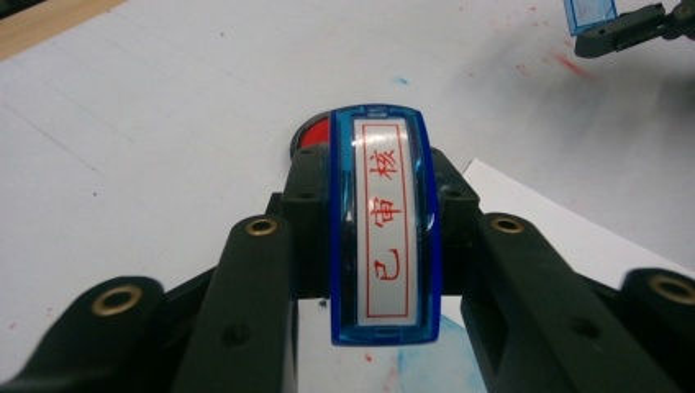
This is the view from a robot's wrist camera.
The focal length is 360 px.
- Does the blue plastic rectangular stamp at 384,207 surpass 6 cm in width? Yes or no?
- No.
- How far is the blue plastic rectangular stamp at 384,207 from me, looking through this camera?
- 8.3 cm.
